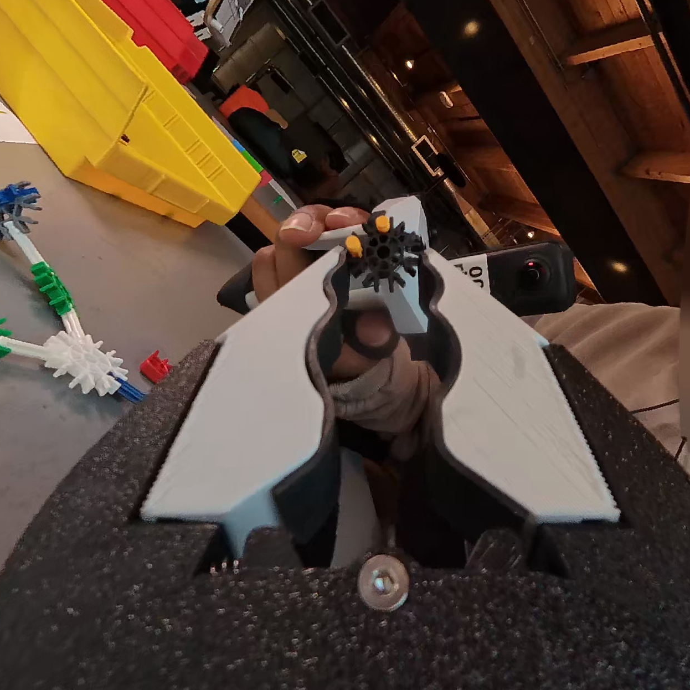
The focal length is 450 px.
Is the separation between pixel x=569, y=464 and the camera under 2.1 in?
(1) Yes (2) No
(2) No

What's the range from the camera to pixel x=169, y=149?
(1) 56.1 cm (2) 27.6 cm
(1) 56.1 cm

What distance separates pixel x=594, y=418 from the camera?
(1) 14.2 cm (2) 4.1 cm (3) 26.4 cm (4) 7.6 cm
(4) 7.6 cm

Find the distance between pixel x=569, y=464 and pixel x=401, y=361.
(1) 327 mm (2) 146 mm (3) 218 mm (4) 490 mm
(1) 327 mm

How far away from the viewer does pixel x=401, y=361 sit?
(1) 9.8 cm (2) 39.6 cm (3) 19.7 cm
(2) 39.6 cm

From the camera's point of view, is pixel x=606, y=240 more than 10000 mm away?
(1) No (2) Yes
(1) No

